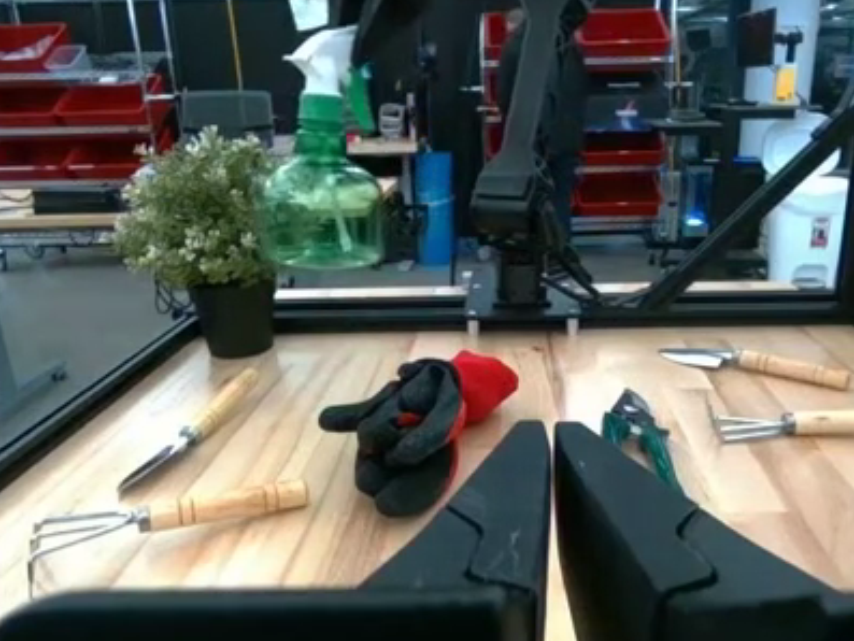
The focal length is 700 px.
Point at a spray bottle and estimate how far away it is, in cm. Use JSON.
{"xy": [323, 201], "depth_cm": 46.1}
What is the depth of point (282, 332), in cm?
78.1
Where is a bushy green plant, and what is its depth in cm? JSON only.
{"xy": [190, 241], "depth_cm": 60.7}
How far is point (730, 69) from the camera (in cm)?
437.1
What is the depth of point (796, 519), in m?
0.418
